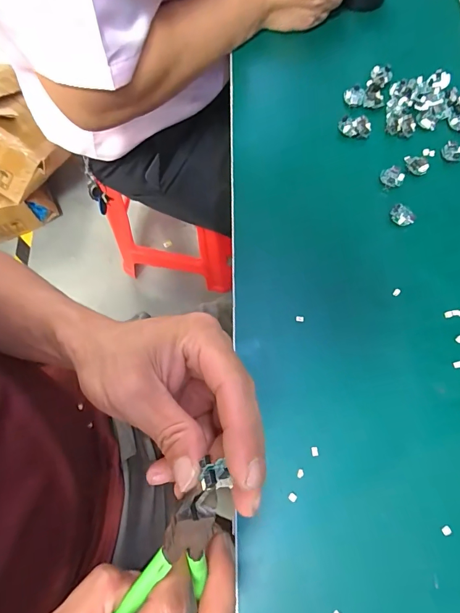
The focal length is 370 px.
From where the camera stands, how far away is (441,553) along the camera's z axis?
0.28 meters

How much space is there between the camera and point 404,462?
30.8 cm

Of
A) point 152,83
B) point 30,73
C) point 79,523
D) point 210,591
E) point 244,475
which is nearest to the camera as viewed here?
point 244,475

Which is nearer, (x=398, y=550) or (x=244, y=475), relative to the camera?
(x=244, y=475)

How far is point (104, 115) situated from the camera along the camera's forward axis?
39.6 cm

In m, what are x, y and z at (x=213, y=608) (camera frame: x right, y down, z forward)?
(-0.008, 0.157, 0.184)

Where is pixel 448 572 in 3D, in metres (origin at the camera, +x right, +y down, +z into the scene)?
(0.173, 0.211, 0.280)

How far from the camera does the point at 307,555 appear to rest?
0.943ft

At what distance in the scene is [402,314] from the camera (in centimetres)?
34.7

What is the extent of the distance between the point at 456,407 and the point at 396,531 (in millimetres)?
119

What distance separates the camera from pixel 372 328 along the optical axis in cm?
34.7

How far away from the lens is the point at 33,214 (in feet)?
3.59

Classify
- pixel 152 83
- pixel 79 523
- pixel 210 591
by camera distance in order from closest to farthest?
pixel 210 591
pixel 79 523
pixel 152 83

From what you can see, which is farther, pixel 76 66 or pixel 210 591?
pixel 76 66

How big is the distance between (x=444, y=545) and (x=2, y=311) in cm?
39.6

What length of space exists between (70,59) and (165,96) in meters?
0.12

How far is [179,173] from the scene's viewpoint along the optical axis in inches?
23.47

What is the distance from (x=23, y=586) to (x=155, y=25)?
491 millimetres

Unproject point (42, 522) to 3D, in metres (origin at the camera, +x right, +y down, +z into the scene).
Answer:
(-0.148, 0.172, 0.288)

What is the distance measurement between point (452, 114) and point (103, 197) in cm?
56.1

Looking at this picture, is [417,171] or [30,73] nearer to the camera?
[417,171]

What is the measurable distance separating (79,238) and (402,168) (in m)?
1.10

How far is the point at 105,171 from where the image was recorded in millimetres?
643
